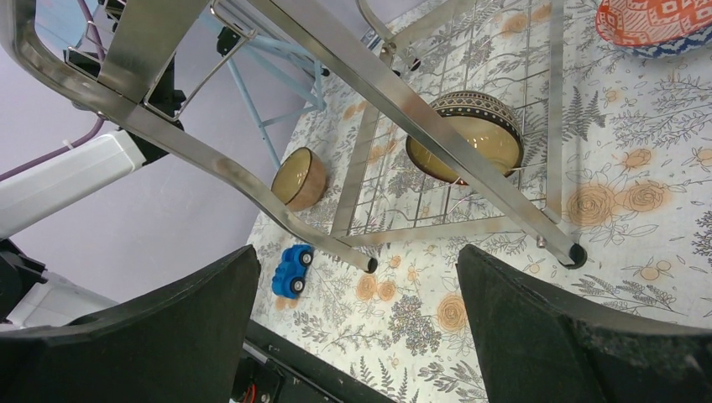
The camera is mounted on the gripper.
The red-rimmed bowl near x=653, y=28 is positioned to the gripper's right.
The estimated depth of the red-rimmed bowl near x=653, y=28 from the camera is 35 centimeters.
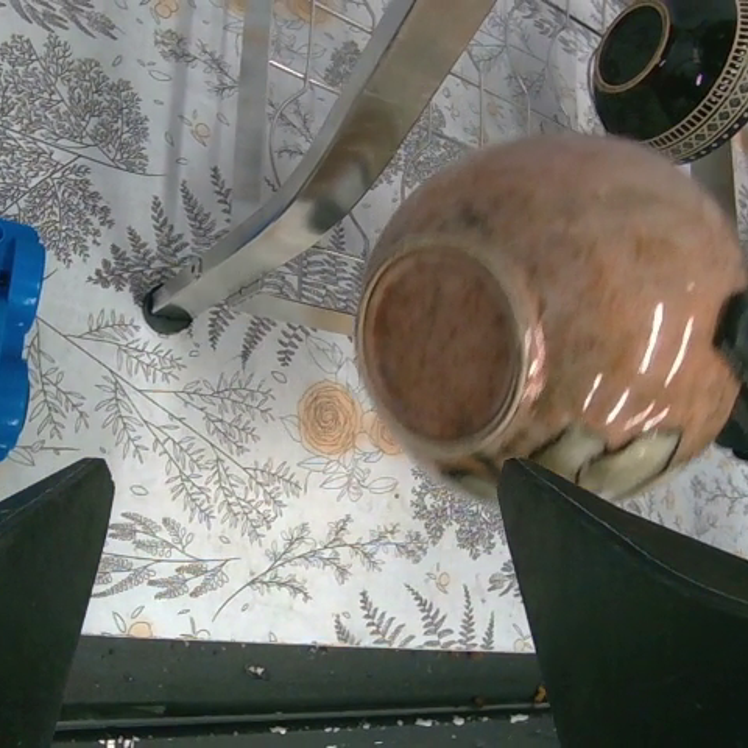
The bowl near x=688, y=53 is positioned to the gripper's right.
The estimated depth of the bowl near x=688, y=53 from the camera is 38 centimeters.
